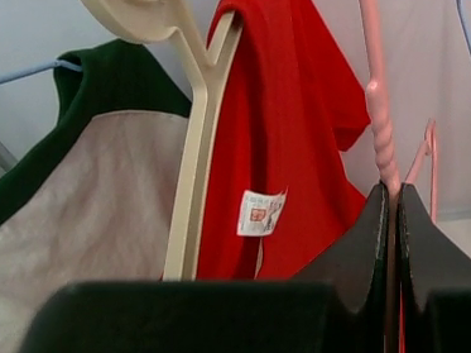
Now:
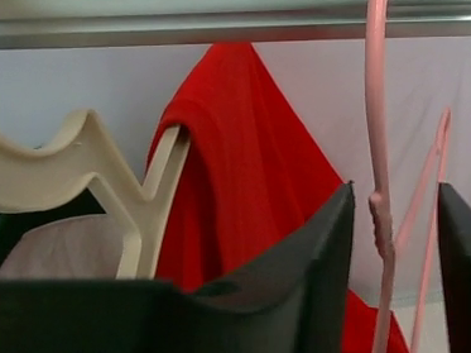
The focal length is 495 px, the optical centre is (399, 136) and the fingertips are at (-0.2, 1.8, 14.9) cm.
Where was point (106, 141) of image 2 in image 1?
[182, 4]
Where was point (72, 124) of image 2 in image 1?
out of view
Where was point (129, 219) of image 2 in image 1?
[198, 73]
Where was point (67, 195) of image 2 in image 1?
[160, 36]
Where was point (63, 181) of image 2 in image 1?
[158, 27]
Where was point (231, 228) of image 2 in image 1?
[274, 109]
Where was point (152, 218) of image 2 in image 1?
[213, 82]
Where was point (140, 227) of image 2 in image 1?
[206, 83]
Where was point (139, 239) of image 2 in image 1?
[206, 93]
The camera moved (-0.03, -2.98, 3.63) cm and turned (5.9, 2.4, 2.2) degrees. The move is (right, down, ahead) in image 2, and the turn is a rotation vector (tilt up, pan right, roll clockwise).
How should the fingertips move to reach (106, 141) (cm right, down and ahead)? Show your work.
Same point in image 1: (182, 4)
Lens distortion: small
Corrected for the turn = (182, 4) rotated by (-5.9, -2.4, -2.2) degrees = (158, 64)
Shift in y = 64 - 141 = -77 px
Pixels from centre = 64 - 136 = -72 px
Depth = (focal length * move down - pixels from centre * move ahead) / shift = (495 * (-2.98) - (-72) * 3.63) / (-77) = (-1475.1 - (-261.36)) / (-77) = -1213.74 / (-77) = 15.8 cm
Right of the camera: about -9.5 cm
Down from the camera: about 0.1 cm
From the fingertips = (right, down, depth) - fingertips = (-9.5, 0.1, 15.8) - (-0.2, 1.8, 14.9) = (-9.3, -1.7, 0.9) cm
If I closed now, would that point be between the fingertips? no
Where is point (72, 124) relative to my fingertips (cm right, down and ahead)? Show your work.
Same point in image 1: out of view, so can't triangulate
Estimated depth: about 14.3 cm
Right of the camera: about -9.6 cm
Down from the camera: about -0.4 cm
From the fingertips = (right, down, depth) - fingertips = (-9.6, -0.4, 14.3) - (-0.2, 1.8, 14.9) = (-9.4, -2.2, -0.6) cm
If I closed now, would that point be between the fingertips? no
